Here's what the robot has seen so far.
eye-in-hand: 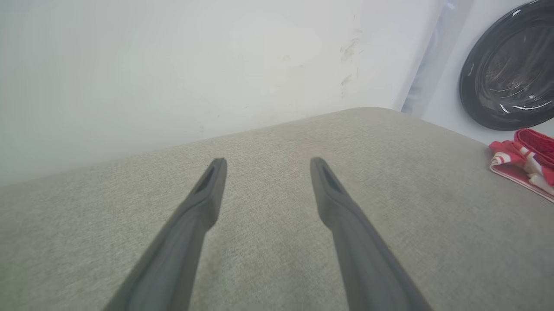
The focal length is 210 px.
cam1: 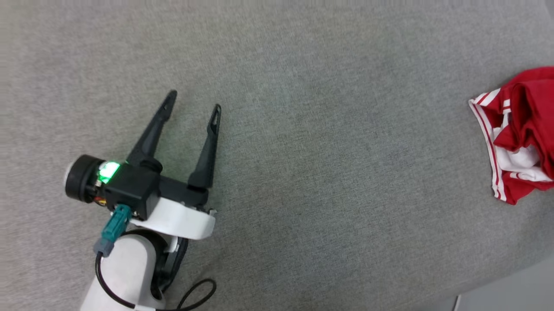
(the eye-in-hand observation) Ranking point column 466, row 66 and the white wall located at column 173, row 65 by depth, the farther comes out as point column 466, row 66.
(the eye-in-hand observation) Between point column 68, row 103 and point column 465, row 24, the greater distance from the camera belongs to point column 465, row 24.
